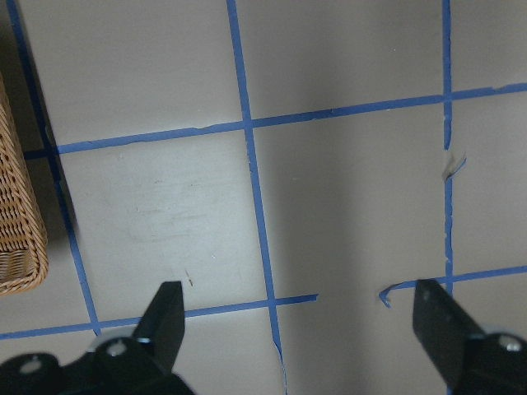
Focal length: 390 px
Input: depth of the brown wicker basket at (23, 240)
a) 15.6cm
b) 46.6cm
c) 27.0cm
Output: b
